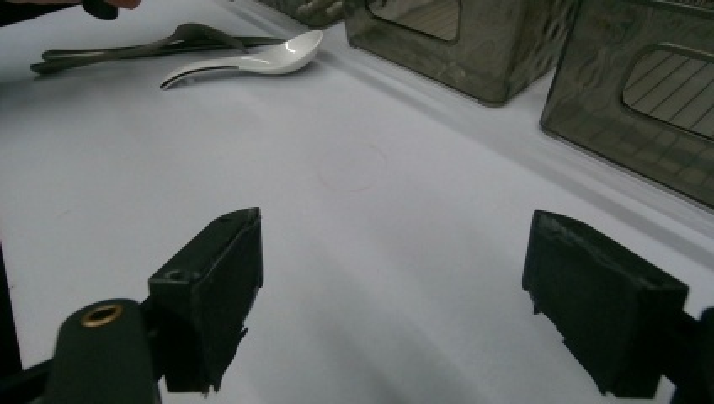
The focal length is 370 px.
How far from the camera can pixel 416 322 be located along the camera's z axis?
5.60 inches

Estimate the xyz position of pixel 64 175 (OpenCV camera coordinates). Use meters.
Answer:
(-0.185, -0.017, 0.230)

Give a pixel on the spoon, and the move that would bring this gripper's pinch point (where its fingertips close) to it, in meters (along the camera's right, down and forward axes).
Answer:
[275,56], offset (-0.073, -0.122, 0.178)

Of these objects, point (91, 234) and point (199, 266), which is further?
point (91, 234)

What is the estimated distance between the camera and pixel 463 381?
126 millimetres

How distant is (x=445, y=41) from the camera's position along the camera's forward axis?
22.7cm

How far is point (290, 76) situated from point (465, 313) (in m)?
0.220

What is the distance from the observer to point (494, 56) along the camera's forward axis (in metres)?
0.207

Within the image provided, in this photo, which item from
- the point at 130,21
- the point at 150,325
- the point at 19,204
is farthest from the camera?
the point at 130,21

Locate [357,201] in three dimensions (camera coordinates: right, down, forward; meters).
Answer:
(0.001, 0.000, 0.188)

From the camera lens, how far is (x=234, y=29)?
1.171 ft

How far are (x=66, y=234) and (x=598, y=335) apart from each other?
0.785 feet

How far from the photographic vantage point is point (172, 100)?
0.278 m

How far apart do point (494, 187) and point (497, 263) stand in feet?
0.149

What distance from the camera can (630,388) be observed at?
0.068m

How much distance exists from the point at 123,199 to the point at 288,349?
140mm

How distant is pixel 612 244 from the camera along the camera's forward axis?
0.246ft

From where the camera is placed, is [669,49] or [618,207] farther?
[618,207]
